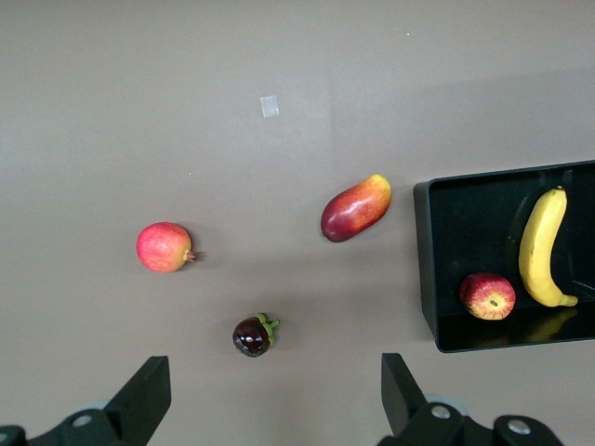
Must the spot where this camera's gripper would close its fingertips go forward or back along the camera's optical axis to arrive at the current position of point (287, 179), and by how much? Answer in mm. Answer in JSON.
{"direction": "forward", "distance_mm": 395}

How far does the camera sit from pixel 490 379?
23.58 inches

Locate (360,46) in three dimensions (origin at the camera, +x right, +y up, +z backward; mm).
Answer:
(88, 265, -527)

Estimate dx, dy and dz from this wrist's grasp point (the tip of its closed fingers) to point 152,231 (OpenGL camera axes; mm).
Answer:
(-204, 55, -358)

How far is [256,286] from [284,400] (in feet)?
0.69

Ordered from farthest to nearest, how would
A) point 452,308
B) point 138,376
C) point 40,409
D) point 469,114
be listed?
point 40,409 > point 452,308 > point 469,114 > point 138,376

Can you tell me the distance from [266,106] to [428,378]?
1.693ft

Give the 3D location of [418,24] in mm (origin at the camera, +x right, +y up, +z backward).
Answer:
(172, 294, -519)

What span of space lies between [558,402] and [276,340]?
1.587 feet

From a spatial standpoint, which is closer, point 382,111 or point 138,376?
point 138,376

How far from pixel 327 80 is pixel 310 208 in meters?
0.19

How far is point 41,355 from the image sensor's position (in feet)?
2.05

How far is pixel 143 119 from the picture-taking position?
55.5 centimetres

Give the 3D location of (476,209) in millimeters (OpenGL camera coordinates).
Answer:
(274, 27, -558)

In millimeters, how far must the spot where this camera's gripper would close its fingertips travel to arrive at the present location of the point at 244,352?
423

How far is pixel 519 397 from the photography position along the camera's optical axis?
601mm

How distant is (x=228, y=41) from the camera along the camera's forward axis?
0.53m

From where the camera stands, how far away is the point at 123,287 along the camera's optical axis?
1.966ft

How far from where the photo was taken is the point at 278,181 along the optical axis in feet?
1.84

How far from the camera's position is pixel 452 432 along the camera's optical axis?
0.313 ft

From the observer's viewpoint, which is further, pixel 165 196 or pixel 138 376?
pixel 165 196

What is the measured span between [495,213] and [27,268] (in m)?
0.77

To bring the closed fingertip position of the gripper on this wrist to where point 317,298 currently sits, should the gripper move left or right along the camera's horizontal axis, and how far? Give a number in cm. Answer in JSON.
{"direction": "right", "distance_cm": 3.8}

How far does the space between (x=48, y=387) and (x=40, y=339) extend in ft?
0.30

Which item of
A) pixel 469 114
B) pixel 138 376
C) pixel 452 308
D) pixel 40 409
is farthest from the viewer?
pixel 40 409

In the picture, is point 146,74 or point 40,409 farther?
point 40,409

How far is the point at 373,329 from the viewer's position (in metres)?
0.59
